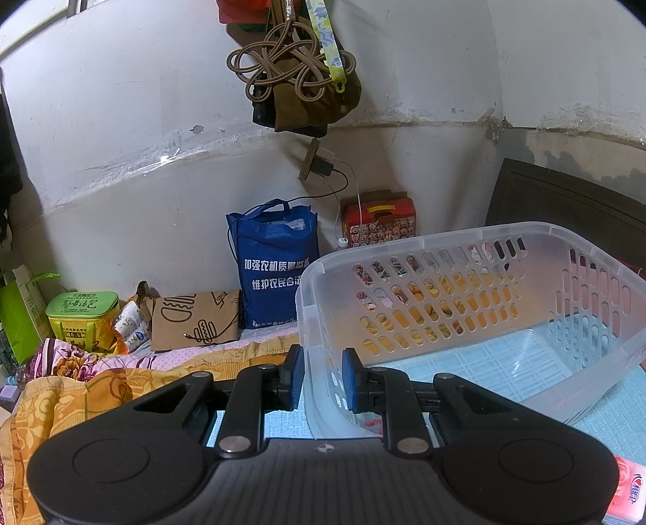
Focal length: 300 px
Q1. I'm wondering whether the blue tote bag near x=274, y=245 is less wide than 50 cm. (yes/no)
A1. Yes

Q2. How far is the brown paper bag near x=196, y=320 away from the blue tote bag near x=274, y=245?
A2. Approximately 36.3 cm

